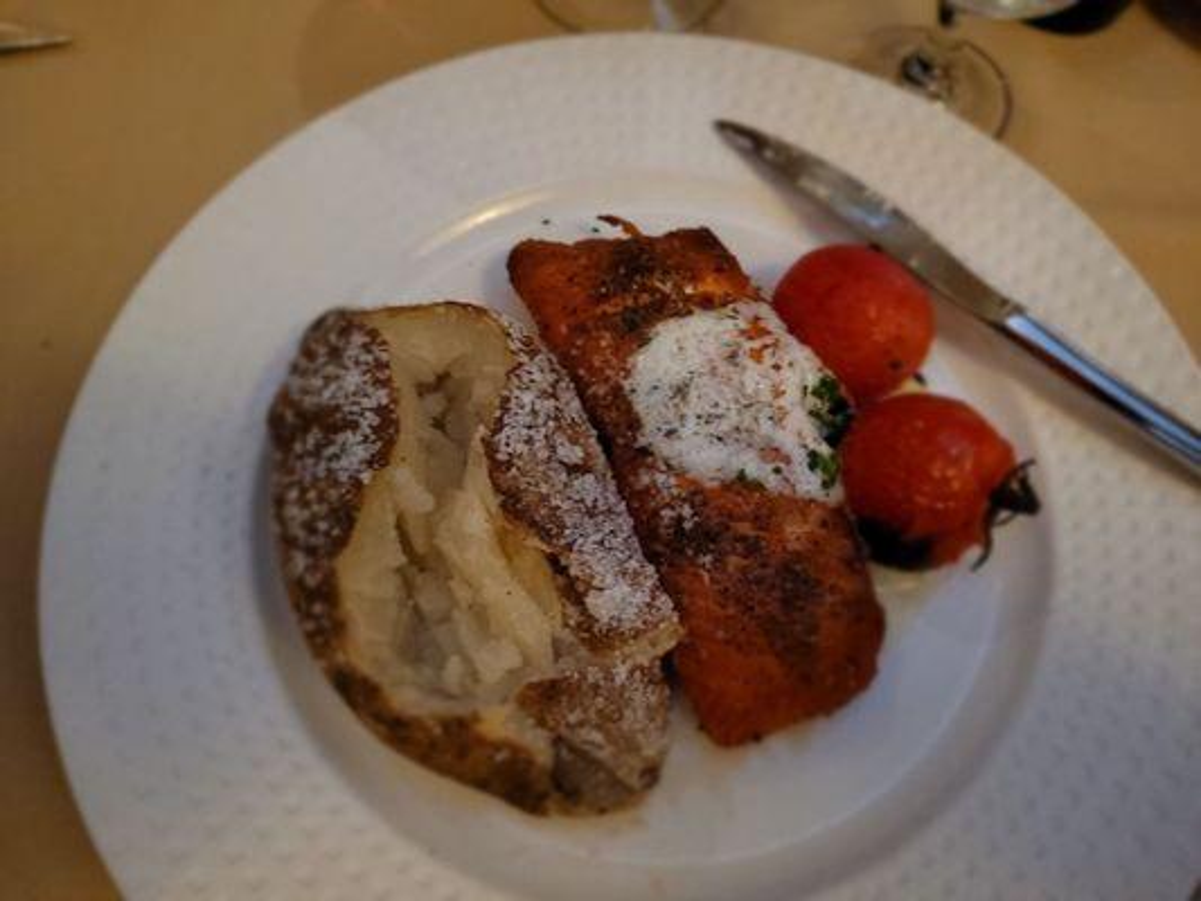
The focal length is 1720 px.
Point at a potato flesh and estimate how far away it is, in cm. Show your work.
Pixel: (447, 534)
Edge pixels: (433, 323), (456, 710)
Span in the image = sqrt((456 - 433)^2 + (710 - 323)^2) = 388 px
Actual span ≈ 9.7 cm
Distance = focal length * actual span / span in the image = 1720 * 9.7 / 388 = 43.0 cm
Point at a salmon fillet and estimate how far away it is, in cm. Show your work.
Pixel: (699, 528)
Edge pixels: (586, 244), (816, 712)
Span in the image = sqrt((816 - 586)^2 + (712 - 244)^2) = 521 px
Actual span ≈ 14.1 cm
Distance = focal length * actual span / span in the image = 1720 * 14.1 / 521 = 46.5 cm
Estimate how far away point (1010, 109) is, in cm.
62.1
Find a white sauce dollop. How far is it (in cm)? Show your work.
Pixel: (735, 402)
Edge pixels: (650, 341), (841, 489)
Span in the image = sqrt((841 - 650)^2 + (489 - 341)^2) = 242 px
Actual span ≈ 5.9 cm
Distance = focal length * actual span / span in the image = 1720 * 5.9 / 242 = 41.9 cm
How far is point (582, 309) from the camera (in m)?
0.452
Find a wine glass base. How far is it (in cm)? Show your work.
Pixel: (942, 73)
Edge pixels: (868, 37), (1012, 109)
Span in the image = sqrt((1012 - 868)^2 + (109 - 37)^2) = 161 px
Actual span ≈ 5.8 cm
Distance = focal length * actual span / span in the image = 1720 * 5.8 / 161 = 62.0 cm
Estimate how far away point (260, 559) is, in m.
0.504
